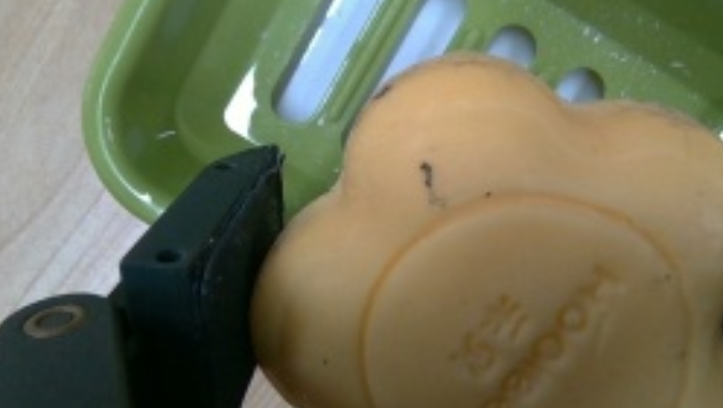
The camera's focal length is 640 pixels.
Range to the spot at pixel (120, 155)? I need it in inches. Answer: 4.6
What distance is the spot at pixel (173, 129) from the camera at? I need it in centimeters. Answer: 13.0
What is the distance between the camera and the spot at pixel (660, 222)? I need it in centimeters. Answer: 6.1
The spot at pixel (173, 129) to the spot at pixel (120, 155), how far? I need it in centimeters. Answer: 1.7
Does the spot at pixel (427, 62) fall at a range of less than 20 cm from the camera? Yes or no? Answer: yes
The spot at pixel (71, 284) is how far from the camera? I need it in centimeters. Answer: 16.1
